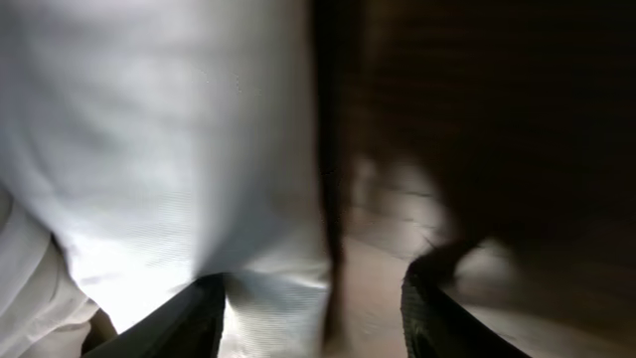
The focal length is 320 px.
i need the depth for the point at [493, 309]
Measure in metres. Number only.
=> 0.085
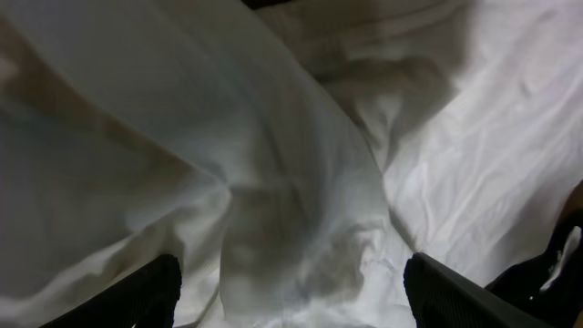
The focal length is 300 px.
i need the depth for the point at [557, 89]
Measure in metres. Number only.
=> 0.145
